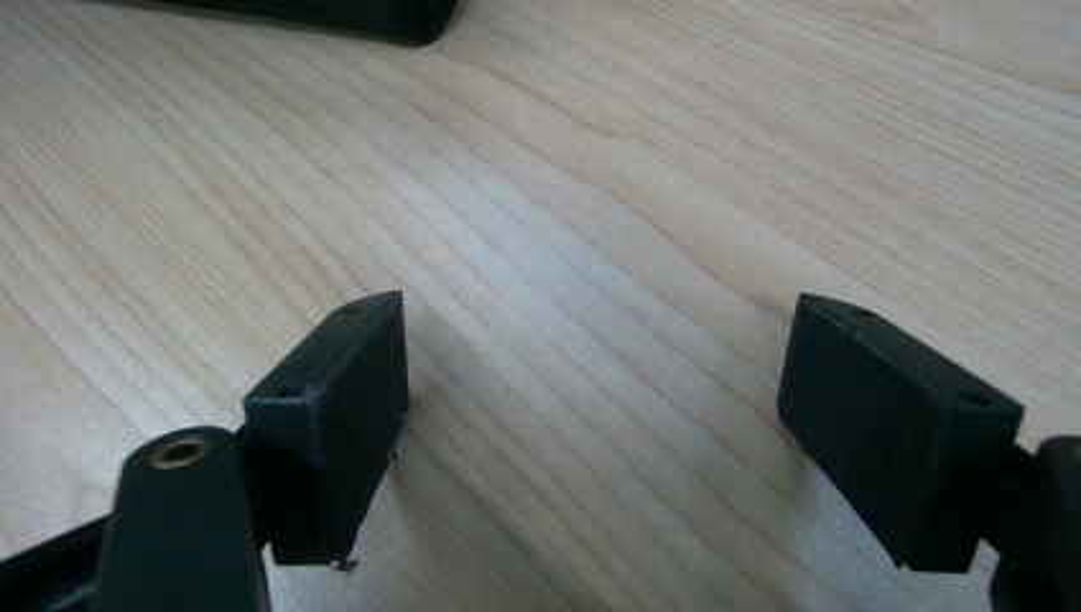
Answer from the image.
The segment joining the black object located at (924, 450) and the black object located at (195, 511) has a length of 8 centimeters.
